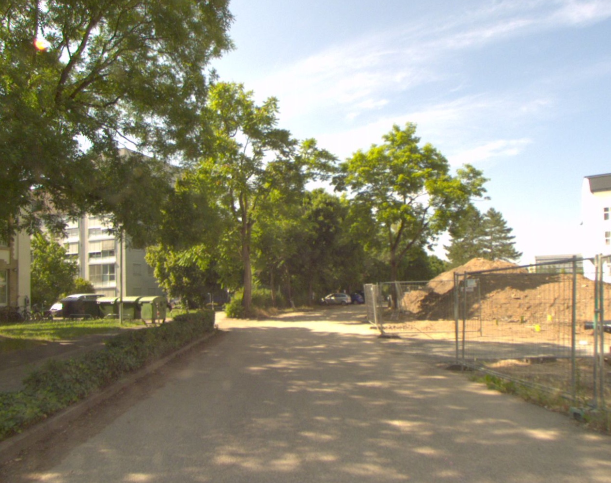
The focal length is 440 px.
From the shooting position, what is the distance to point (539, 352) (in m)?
12.8

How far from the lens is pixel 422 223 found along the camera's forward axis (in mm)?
26485

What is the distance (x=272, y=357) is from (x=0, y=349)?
7.47m

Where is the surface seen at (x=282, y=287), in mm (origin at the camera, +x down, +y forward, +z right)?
(4684, 44030, -2400)

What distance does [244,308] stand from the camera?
2623 cm

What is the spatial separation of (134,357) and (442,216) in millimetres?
19623

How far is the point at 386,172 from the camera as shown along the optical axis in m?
30.9

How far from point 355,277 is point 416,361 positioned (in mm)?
47701

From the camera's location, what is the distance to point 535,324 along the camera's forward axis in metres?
20.3

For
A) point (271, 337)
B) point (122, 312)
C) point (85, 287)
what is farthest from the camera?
point (85, 287)

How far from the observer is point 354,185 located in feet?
97.0

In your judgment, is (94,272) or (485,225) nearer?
(94,272)

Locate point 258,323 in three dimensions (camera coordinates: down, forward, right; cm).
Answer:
(458, 2426, -269)

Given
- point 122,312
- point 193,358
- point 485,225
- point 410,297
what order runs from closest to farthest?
point 193,358, point 122,312, point 410,297, point 485,225

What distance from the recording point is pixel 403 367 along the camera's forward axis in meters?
10.2

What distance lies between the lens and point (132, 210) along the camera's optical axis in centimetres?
886

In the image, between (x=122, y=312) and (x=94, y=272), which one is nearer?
(x=122, y=312)

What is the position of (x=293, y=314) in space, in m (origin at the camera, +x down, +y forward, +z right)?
(5.20, 30.81, -0.91)

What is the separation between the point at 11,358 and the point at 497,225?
83.3m

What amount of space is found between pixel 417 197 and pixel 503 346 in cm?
1534

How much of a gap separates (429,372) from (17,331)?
1570 cm

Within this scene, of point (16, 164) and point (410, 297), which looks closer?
point (16, 164)

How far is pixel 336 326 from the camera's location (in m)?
21.9
